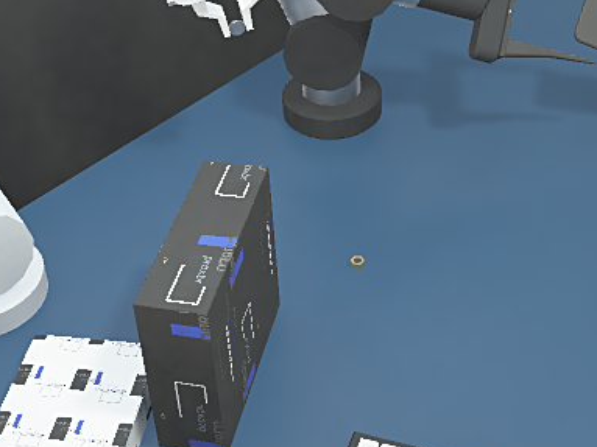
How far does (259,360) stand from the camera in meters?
1.112

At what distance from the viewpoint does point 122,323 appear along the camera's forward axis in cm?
116.6

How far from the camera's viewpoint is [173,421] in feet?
3.322

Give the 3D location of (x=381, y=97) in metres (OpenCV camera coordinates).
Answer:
(0.101, -0.155, 1.409)

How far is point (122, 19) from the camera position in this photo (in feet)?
5.933

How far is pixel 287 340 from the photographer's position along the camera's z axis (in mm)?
1137

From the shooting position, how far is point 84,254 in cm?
125.1

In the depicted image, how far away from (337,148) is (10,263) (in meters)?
0.434

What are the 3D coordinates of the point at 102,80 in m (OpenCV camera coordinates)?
(-0.316, -0.230, 1.830)

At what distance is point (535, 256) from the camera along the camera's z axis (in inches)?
47.77

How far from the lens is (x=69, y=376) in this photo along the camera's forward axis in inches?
42.00

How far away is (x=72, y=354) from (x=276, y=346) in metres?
0.196

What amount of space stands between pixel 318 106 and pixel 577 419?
51.7 centimetres
